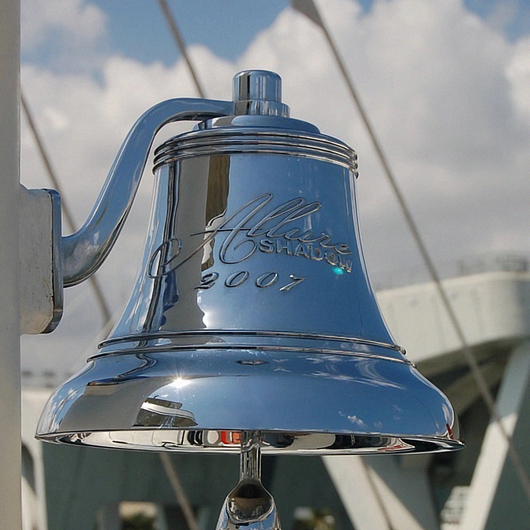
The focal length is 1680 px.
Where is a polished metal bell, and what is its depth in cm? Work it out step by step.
Pixel: (243, 299)
Edge pixels: (173, 102), (297, 452)
Size in the image = √((297 - 173)² + (452 - 102)²) = 371 px
Actual size ≈ 21.4 cm
Depth = focal length × actual size / size in the image = 1680 × 21.4 / 371 = 96.9 cm
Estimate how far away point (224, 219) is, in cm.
98.0
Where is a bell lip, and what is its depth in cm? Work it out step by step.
Pixel: (299, 447)
Edge pixels: (38, 437), (464, 447)
Size in the image = √((464 - 38)² + (447 - 437)²) = 426 px
Actual size ≈ 27.1 cm
Depth = focal length × actual size / size in the image = 1680 × 27.1 / 426 = 106.9 cm
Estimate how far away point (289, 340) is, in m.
0.93
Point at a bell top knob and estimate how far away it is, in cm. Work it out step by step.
Pixel: (258, 93)
Edge pixels: (233, 80), (288, 108)
Size in the image = √((288 - 233)² + (108 - 80)²) = 62 px
Actual size ≈ 3.6 cm
Depth = focal length × actual size / size in the image = 1680 × 3.6 / 62 = 97.5 cm
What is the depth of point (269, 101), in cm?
99.4
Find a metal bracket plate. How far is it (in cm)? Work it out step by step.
Pixel: (39, 261)
Edge pixels: (38, 189), (40, 332)
Size in the image = √((40 - 38)² + (332 - 189)²) = 143 px
Actual size ≈ 7.9 cm
Depth = focal length × actual size / size in the image = 1680 × 7.9 / 143 = 92.8 cm
